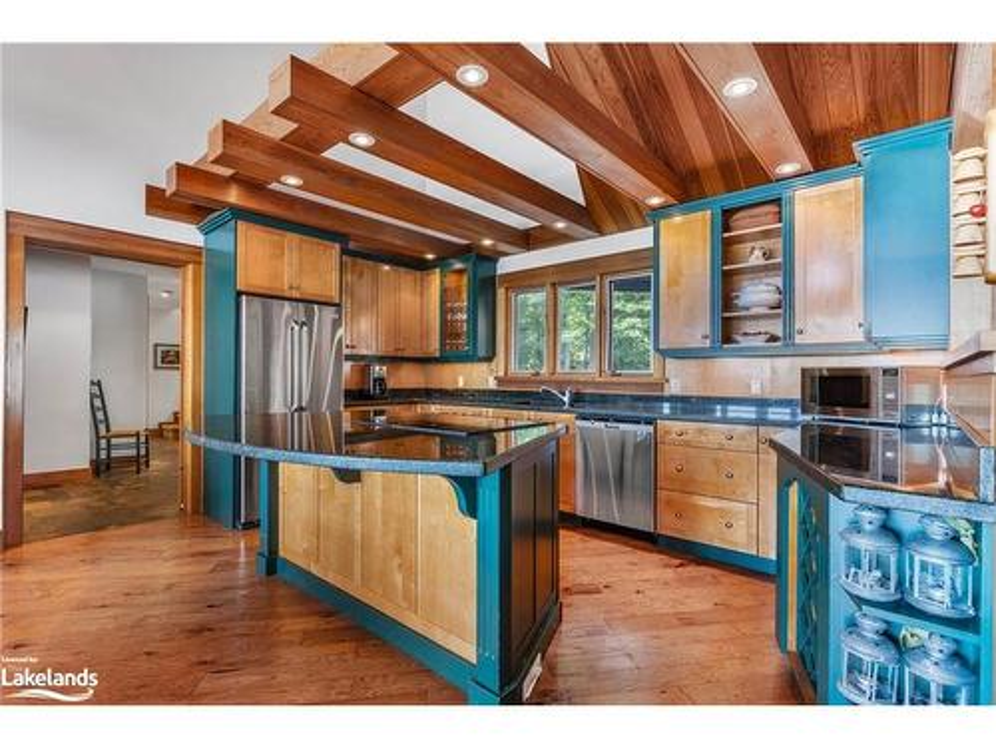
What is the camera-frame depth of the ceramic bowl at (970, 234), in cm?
155.3
